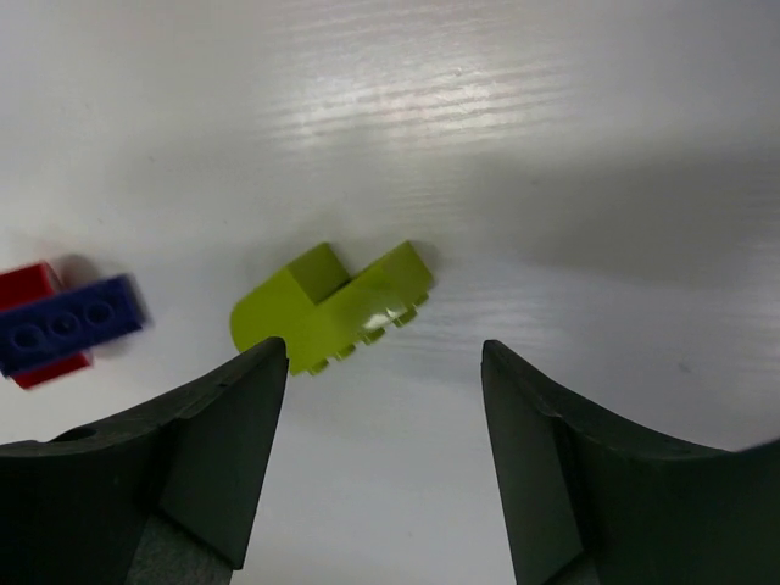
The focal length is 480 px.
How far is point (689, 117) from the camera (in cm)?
14.4
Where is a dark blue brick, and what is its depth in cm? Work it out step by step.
Location: (44, 332)
Opposite edges: (56, 296), (75, 353)
Size in the image = √((75 − 56)² + (353 − 296)²) = 60 px
True size ≈ 3.0 cm
Depth = focal length × true size / size in the image = 480 × 3.0 / 60 = 24.0 cm
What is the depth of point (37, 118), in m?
0.23
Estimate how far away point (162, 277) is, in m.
0.24
